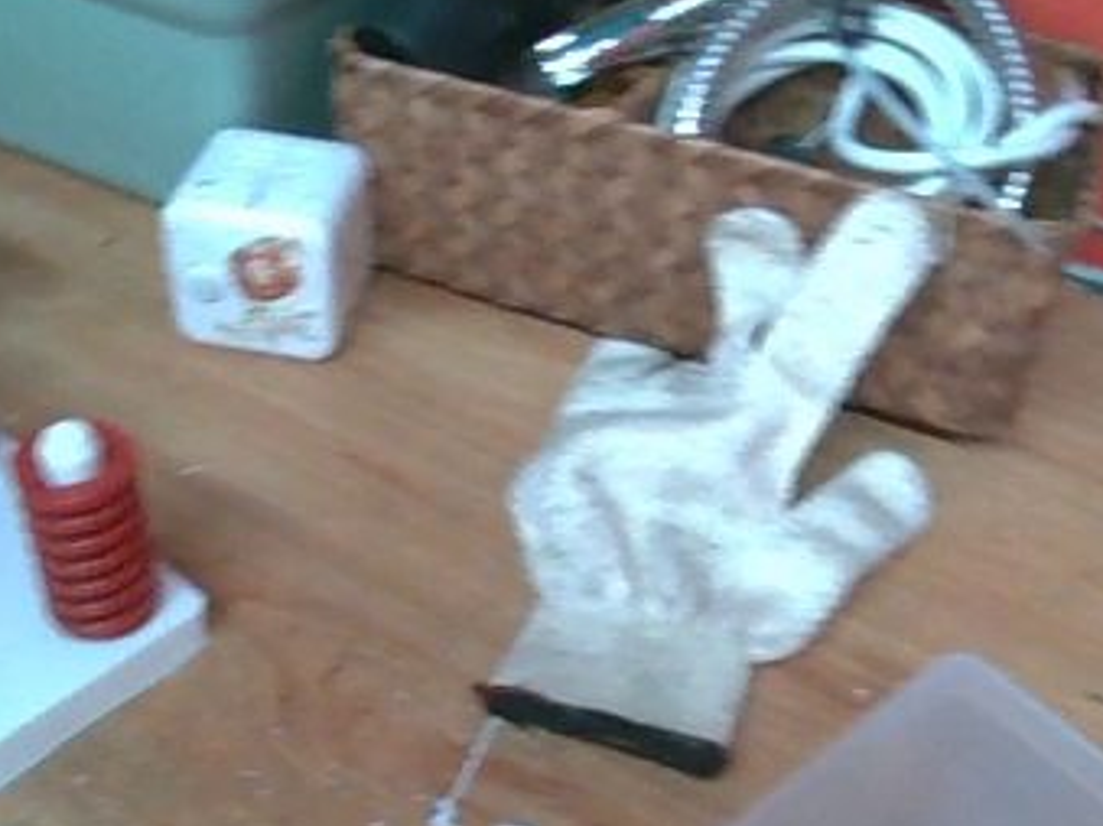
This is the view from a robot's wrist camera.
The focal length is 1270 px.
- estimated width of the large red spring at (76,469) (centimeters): 3
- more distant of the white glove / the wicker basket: wicker basket
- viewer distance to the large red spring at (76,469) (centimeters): 30
